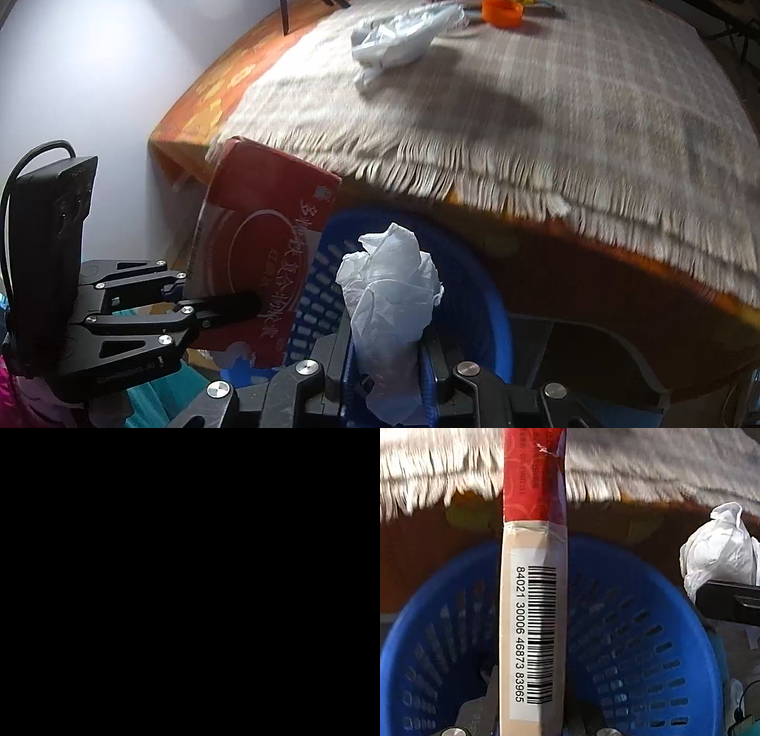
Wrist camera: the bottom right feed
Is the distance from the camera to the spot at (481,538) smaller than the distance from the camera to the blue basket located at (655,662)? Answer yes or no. yes
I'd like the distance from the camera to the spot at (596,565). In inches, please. 10.1 in or so.
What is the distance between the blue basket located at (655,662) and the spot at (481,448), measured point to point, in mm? 236 mm
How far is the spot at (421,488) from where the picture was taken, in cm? It's about 15.4 cm away.
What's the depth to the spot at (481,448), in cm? Roughly 18.1 cm from the viewpoint.
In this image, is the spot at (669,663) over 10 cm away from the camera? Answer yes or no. yes
